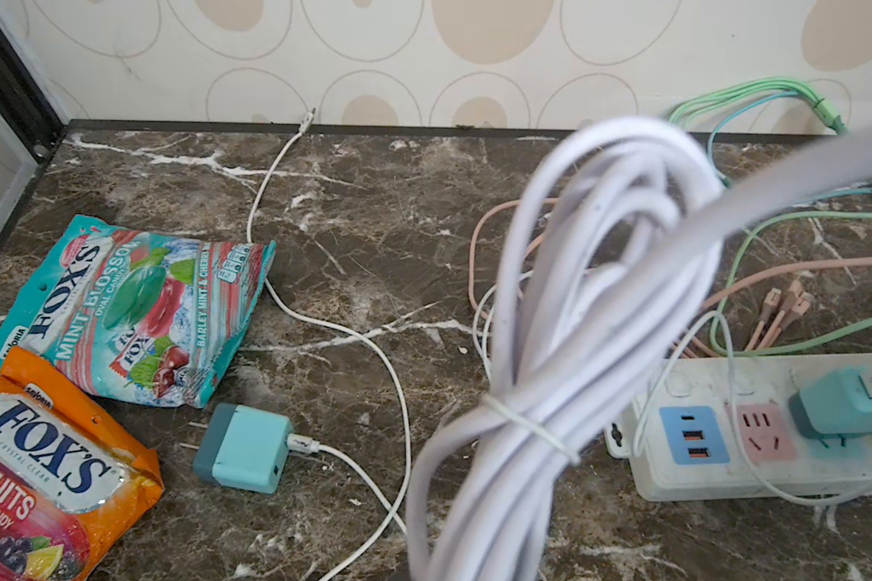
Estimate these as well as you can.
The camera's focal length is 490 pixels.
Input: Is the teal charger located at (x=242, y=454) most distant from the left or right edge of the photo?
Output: Right.
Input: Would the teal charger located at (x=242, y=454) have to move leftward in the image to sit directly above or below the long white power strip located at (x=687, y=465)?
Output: No.
